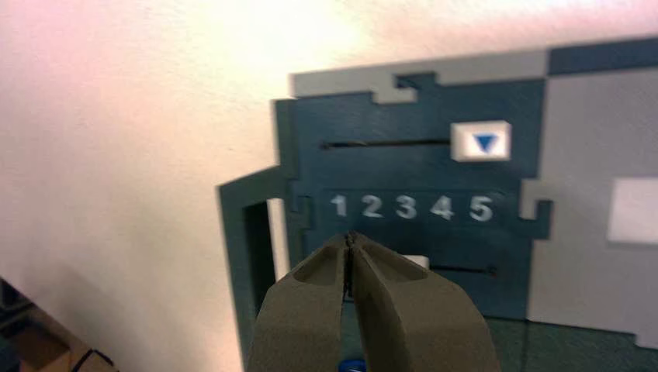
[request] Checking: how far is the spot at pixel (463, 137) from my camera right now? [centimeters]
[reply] ~11.8 centimeters.
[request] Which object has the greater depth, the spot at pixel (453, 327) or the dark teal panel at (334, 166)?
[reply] The dark teal panel at (334, 166).
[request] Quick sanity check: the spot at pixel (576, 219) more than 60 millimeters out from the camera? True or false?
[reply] True.
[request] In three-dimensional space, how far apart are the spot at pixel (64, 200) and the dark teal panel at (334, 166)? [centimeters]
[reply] ~33.3 centimeters.
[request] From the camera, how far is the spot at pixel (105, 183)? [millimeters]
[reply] ~311 millimeters.
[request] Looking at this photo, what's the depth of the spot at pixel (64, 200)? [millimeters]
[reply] ~336 millimeters.
